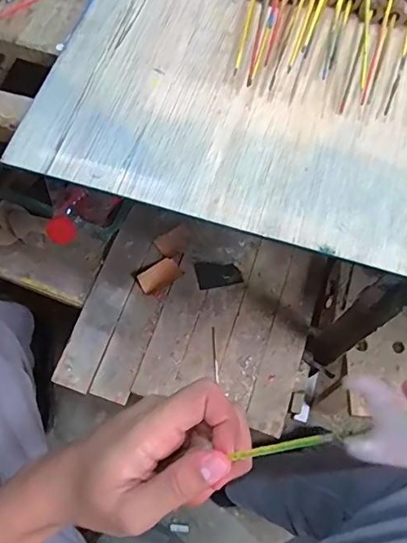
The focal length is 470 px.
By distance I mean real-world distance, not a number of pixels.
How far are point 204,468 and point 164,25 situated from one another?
14.10 inches

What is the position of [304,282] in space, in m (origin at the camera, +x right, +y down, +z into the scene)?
(0.147, 0.017, 0.690)

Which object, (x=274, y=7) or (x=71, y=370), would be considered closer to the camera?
(x=274, y=7)

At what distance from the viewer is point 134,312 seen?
2.122ft

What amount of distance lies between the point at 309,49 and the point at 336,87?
42mm

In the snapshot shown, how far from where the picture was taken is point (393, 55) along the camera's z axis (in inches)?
15.59

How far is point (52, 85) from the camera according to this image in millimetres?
373

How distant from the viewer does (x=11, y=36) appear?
405 mm

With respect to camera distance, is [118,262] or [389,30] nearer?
[389,30]

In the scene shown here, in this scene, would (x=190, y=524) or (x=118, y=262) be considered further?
(x=190, y=524)

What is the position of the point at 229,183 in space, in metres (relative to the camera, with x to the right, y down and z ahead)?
(0.018, -0.064, 0.343)

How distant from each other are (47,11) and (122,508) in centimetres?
41.1

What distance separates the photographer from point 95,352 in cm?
62.1

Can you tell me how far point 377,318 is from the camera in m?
0.504

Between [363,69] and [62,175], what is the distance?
0.256 metres

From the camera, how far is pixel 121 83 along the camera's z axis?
1.241ft

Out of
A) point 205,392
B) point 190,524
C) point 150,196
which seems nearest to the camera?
point 205,392

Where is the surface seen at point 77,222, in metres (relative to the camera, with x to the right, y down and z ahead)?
(-0.151, -0.058, 0.552)

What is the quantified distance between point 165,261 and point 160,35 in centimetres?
33.2

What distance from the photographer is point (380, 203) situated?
342mm

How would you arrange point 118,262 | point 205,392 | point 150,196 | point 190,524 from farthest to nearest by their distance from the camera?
1. point 190,524
2. point 118,262
3. point 150,196
4. point 205,392

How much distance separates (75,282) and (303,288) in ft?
1.082

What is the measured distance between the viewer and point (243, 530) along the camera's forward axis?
0.812 metres
